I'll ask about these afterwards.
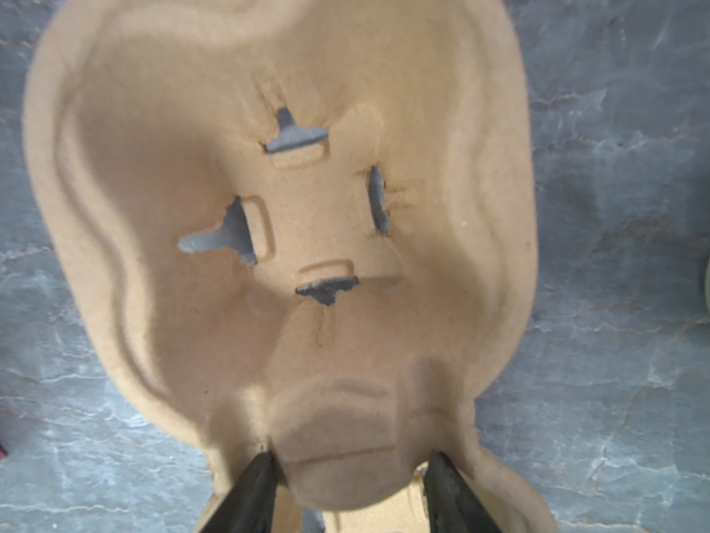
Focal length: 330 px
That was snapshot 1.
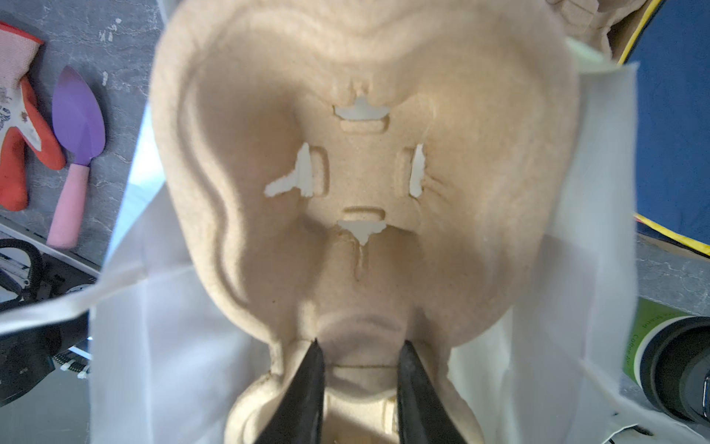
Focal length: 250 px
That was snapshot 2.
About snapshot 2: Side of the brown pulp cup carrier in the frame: right.
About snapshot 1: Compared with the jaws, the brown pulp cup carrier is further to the left in the image.
